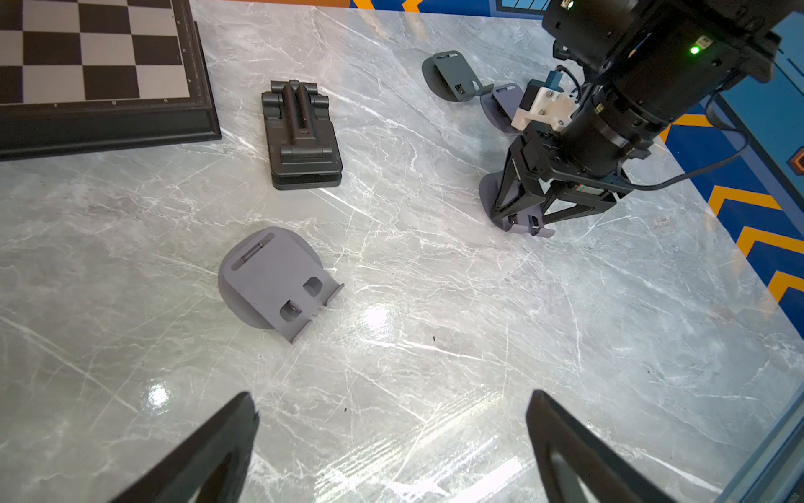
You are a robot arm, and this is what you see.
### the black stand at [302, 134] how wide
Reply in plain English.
It's about 6.7 cm across.

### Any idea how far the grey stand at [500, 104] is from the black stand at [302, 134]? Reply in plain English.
Around 28.7 cm.

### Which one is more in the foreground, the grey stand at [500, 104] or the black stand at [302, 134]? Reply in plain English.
The black stand is closer to the camera.

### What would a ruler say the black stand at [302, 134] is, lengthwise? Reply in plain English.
Estimated 11.3 cm.

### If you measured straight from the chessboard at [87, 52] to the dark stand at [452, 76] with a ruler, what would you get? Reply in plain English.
It's about 38.2 cm.

